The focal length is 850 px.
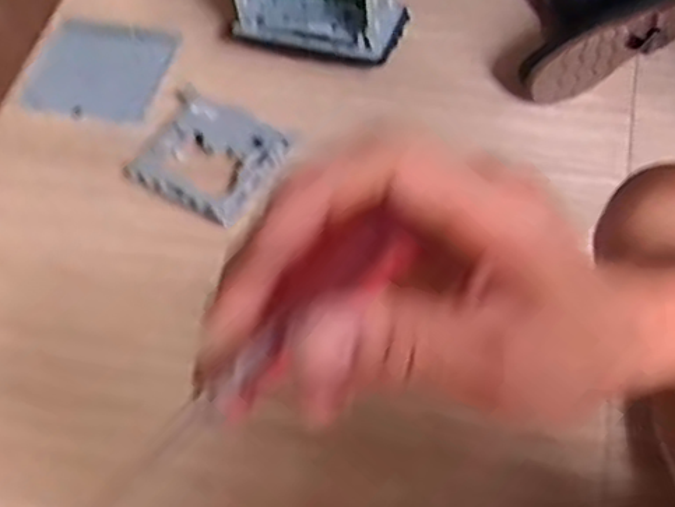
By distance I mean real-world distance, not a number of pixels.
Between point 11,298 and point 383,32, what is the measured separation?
1.684 ft

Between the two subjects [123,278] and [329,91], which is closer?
[123,278]

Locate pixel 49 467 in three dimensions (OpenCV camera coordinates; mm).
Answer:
(-274, 205, 875)

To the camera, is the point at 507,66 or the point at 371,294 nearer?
the point at 371,294

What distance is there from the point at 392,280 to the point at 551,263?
0.054 metres

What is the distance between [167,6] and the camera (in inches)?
45.51

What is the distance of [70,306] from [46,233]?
4.26 inches

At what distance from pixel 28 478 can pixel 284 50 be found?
0.569m

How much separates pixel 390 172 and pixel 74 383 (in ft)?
2.473

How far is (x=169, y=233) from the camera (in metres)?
0.988

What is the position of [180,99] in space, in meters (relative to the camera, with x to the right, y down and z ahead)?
(-0.190, -0.190, 1.079)

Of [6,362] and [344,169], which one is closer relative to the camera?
[344,169]

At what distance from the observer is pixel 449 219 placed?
0.234 m

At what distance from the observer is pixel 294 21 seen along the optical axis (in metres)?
1.080

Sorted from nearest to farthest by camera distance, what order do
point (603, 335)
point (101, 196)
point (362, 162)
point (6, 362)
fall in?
point (362, 162)
point (603, 335)
point (6, 362)
point (101, 196)

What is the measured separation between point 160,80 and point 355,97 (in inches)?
9.87

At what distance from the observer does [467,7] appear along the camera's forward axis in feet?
3.518

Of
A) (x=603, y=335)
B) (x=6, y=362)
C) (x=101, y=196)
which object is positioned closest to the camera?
(x=603, y=335)

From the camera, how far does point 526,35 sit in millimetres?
1059

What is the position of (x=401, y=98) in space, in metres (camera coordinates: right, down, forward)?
(0.083, -0.198, 1.081)

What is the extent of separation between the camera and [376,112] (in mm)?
1094

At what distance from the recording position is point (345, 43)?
1.034 metres

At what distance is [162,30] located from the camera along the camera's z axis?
114.9 cm
